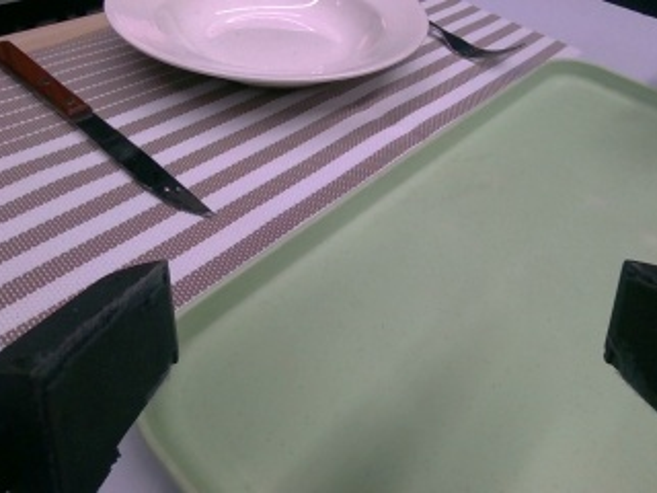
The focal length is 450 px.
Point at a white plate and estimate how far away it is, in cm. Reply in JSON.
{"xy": [253, 42], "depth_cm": 31.7}
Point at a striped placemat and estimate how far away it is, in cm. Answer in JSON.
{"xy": [37, 220], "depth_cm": 20.1}
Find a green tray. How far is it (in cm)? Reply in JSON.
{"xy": [391, 368], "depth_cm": 17.0}
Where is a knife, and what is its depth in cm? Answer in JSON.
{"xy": [157, 179], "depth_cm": 22.5}
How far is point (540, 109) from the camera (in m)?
0.305
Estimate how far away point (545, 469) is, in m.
0.150
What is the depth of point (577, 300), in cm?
19.9
